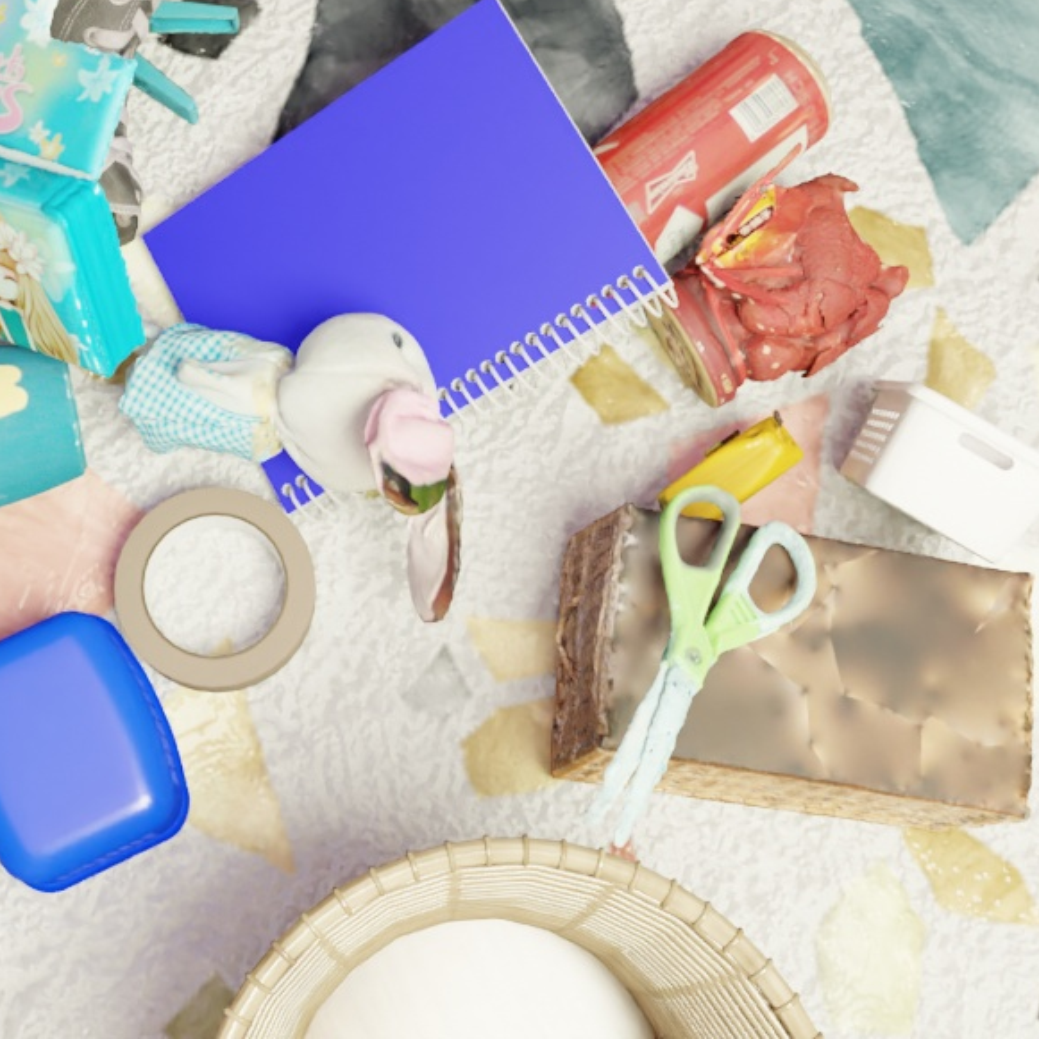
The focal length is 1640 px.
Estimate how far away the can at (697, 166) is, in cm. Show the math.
Opposite edges: (629, 215), (811, 62)
Actual size parallel to the image plane: about 11.7 cm
Size in the image = sqrt((811 - 629)^2 + (215 - 62)^2) = 238 px
Depth = focal length * actual size / size in the image = 1640 * 11.7 / 238 = 80.6 cm
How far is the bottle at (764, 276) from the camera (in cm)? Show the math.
Opposite edges: (693, 390), (904, 267)
Actual size parallel to the image plane: about 11.5 cm
Size in the image = sqrt((904 - 693)^2 + (390 - 267)^2) = 244 px
Depth = focal length * actual size / size in the image = 1640 * 11.5 / 244 = 77.3 cm
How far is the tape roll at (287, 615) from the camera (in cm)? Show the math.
Opposite edges: (214, 486), (214, 693)
Actual size parallel to the image plane: about 9.8 cm
Size in the image = 693 - 486 = 207 px
Depth = focal length * actual size / size in the image = 1640 * 9.8 / 207 = 77.6 cm
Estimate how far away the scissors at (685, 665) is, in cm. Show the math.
Opposite edges: (806, 540), (590, 822)
Actual size parallel to the image plane: about 13.5 cm
Size in the image = sqrt((806 - 590)^2 + (822 - 540)^2) = 355 px
Depth = focal length * actual size / size in the image = 1640 * 13.5 / 355 = 62.4 cm
